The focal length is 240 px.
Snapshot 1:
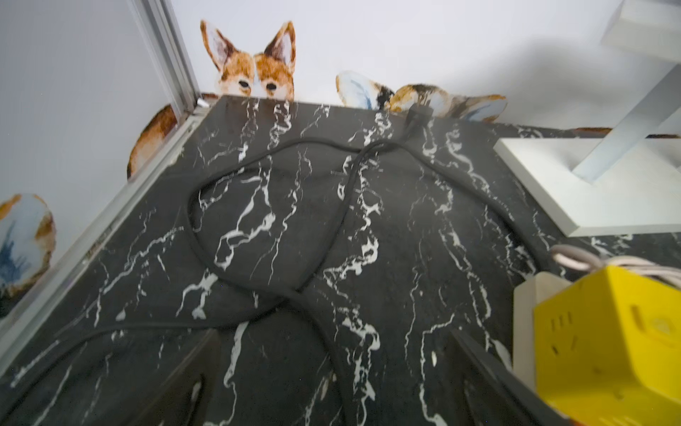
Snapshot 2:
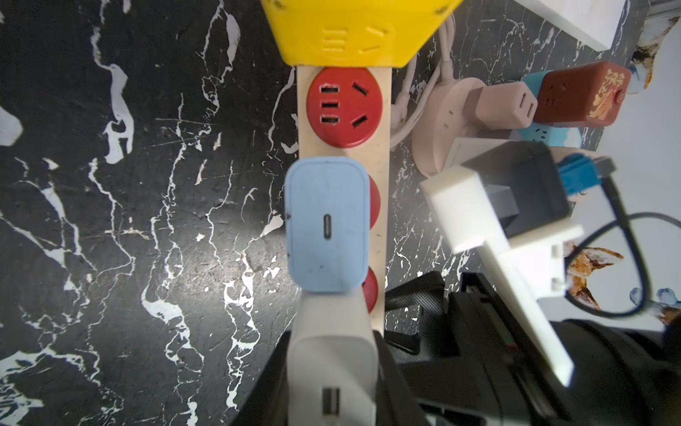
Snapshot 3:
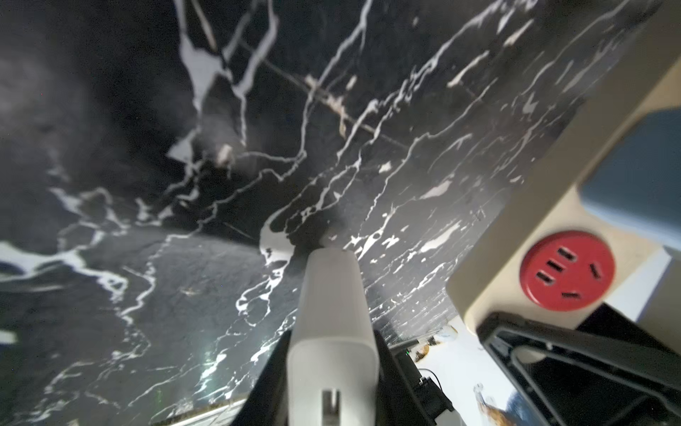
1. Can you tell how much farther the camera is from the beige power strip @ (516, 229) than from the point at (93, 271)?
3.8 cm
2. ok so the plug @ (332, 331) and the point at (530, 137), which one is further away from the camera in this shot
The point at (530, 137)
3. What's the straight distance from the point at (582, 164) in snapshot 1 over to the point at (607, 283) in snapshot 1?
25.0 cm
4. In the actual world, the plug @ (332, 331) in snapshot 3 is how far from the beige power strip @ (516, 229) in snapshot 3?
9.8 cm
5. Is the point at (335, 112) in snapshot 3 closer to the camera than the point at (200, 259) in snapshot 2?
Yes
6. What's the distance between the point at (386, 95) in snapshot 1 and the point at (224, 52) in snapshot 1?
26.8 cm
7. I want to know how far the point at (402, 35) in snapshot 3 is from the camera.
7.1 cm
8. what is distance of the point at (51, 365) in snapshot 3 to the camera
9.0 cm
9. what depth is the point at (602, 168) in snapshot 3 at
8.8 cm
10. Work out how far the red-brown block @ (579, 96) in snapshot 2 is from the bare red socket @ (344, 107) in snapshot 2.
31.8 cm
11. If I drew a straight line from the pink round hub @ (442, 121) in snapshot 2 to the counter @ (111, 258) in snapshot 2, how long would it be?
28.3 cm
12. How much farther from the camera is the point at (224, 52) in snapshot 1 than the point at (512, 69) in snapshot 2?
6.5 cm
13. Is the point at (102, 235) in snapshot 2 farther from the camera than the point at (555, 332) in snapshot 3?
Yes
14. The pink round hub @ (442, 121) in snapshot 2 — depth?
22.7 cm
